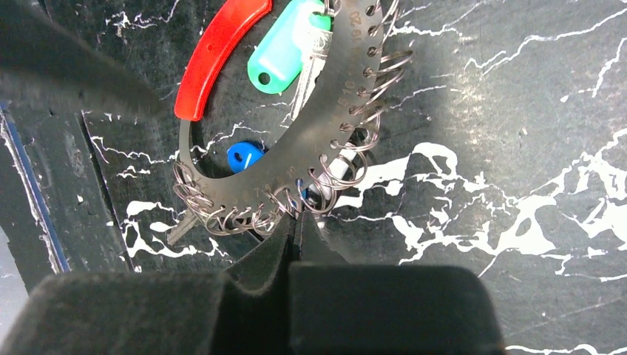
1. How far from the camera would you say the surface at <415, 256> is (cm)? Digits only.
16.0
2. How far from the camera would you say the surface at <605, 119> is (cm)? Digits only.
12.4
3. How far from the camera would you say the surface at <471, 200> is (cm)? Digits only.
14.6
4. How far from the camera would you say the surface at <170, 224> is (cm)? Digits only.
20.4
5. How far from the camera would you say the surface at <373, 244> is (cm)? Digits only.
16.6
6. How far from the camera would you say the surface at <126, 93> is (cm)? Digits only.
10.7
